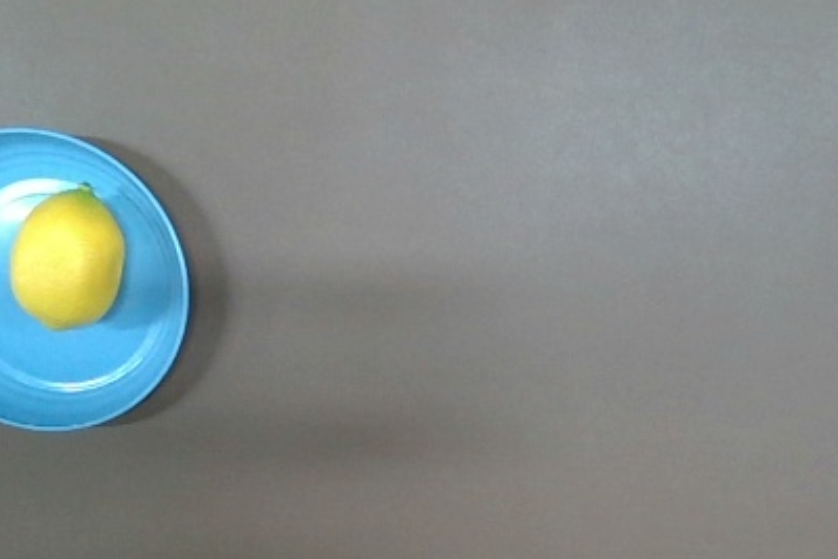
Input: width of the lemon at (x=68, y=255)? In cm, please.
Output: About 7.5 cm, judging by the image.
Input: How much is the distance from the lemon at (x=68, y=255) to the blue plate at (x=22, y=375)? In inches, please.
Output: roughly 4.6 in
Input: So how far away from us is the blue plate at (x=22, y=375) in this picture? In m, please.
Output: It's about 0.550 m away.
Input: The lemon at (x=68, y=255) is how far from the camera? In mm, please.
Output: About 485 mm from the camera.
